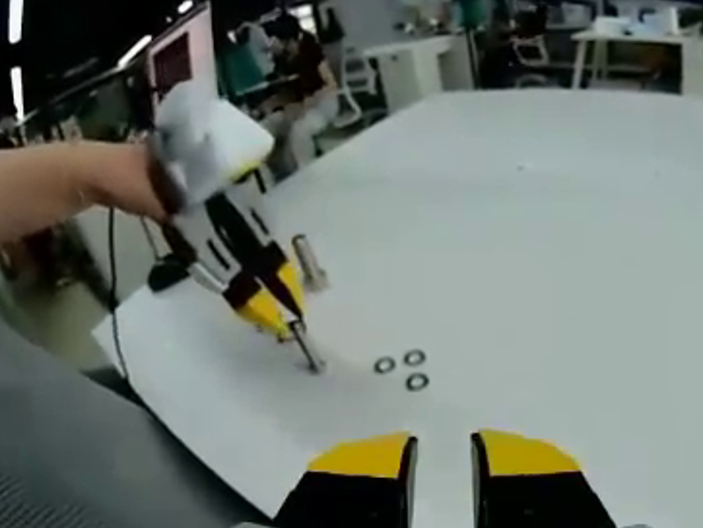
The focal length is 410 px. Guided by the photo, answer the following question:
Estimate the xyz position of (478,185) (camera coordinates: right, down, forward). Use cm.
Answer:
(19.3, -12.1, 59.7)

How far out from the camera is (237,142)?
0.250 m

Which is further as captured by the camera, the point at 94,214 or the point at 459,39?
the point at 459,39

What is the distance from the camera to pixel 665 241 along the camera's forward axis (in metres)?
0.357

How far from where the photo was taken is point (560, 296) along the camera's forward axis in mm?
352

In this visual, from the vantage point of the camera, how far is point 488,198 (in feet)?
1.811

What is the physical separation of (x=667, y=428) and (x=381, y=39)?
20.973 ft

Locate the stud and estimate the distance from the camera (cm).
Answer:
(305, 354), 37.0 cm

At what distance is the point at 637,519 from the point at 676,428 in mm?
77

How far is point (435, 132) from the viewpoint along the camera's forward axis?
34.47 inches

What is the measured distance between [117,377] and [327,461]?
51.7cm

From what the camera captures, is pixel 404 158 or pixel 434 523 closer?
pixel 434 523

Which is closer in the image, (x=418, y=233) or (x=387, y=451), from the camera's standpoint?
(x=387, y=451)

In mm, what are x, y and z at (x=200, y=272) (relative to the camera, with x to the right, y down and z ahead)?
(-113, 7, 293)

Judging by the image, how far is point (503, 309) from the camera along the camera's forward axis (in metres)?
0.363

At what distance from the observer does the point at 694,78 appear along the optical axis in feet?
5.829

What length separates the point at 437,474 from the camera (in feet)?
0.826

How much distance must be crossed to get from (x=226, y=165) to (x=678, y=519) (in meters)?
0.362
